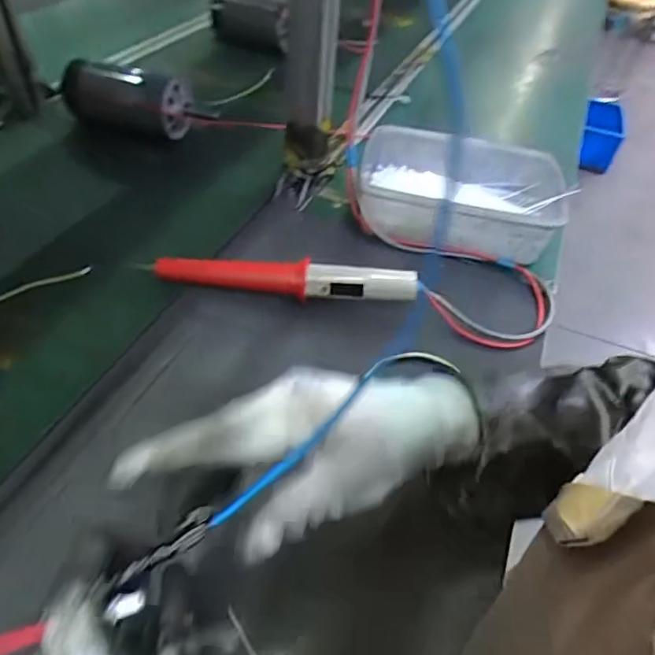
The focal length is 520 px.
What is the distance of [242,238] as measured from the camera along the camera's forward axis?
2.011ft

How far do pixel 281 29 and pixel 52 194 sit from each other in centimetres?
57.8

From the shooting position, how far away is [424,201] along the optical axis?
0.540m

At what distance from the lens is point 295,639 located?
0.317 m

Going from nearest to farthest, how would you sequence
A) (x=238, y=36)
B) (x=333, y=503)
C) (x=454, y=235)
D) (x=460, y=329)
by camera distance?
(x=333, y=503), (x=460, y=329), (x=454, y=235), (x=238, y=36)

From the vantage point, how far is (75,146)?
0.682 metres

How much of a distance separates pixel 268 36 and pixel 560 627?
1.077 m

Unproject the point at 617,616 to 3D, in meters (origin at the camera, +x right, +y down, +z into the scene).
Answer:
(0.093, 0.092, 0.167)

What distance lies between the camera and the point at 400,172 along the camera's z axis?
67.4 cm

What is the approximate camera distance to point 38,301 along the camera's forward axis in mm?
495

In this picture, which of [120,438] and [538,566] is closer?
[538,566]

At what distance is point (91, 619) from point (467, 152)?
2.002ft

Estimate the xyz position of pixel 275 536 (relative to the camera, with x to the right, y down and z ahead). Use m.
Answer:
(-0.025, 0.099, 0.249)

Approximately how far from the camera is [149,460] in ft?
0.753

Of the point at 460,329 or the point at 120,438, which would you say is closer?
the point at 120,438

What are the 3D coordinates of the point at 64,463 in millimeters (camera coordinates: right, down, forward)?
(-190, 98, 378)

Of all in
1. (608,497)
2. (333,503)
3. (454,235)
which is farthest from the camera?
(454,235)

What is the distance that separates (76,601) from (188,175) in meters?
0.565

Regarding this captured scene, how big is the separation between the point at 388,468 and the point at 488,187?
0.506 m

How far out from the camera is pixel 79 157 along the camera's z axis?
26.54 inches

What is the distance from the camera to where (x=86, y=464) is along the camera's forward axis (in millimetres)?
377

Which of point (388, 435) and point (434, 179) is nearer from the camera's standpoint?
point (388, 435)

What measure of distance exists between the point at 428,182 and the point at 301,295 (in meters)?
0.283
